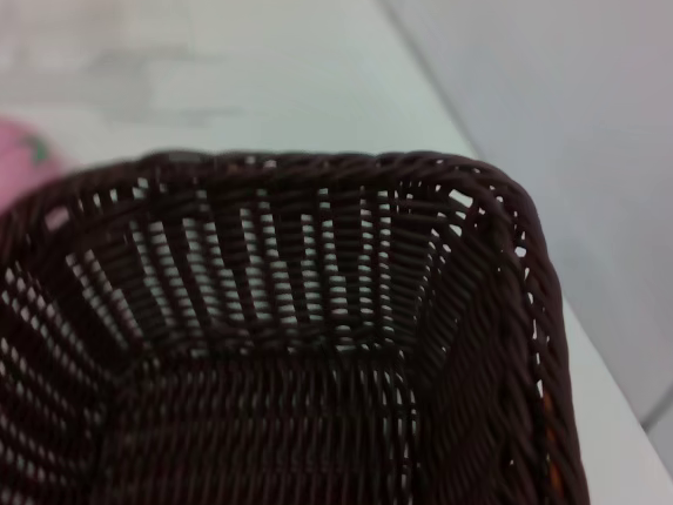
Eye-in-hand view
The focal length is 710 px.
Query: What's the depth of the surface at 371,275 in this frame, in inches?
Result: 14.0 in
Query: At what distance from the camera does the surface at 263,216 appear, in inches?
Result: 12.9 in
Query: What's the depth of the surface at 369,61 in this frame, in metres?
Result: 0.587 m
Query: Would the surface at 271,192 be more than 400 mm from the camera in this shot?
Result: No
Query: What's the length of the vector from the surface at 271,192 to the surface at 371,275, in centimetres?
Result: 7.1 cm
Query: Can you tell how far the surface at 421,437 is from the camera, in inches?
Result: 13.7 in
